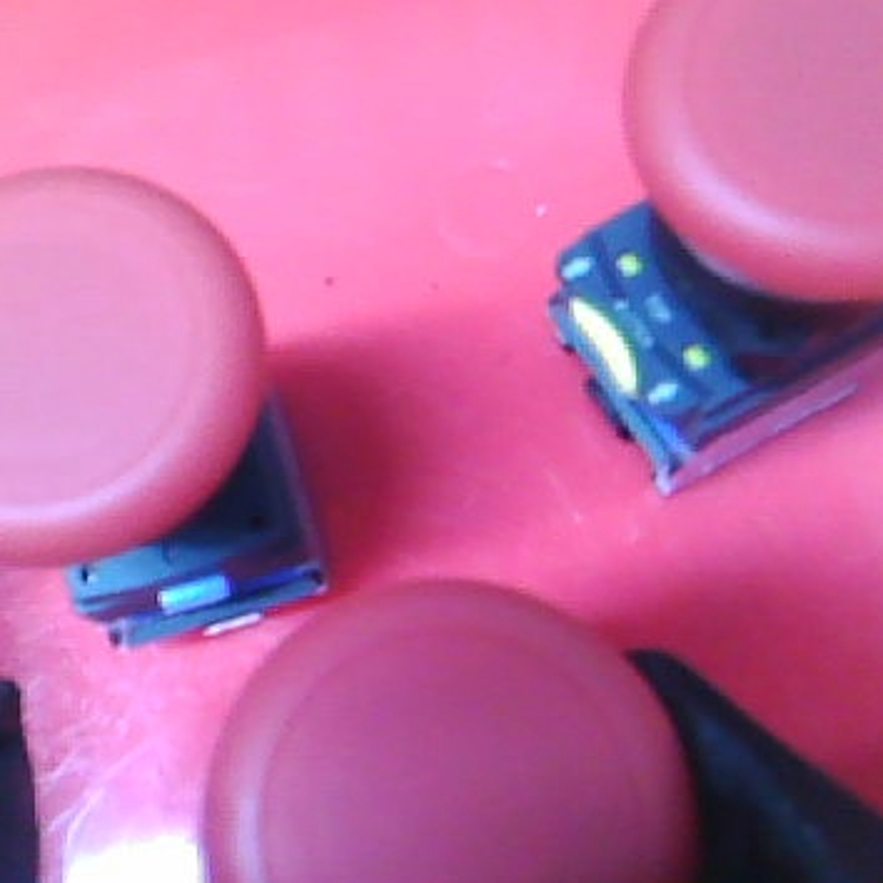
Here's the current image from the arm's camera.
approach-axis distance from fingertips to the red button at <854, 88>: 15 millimeters
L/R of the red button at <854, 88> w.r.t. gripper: Right
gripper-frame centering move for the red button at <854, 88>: 45 millimeters right; 60 millimeters up
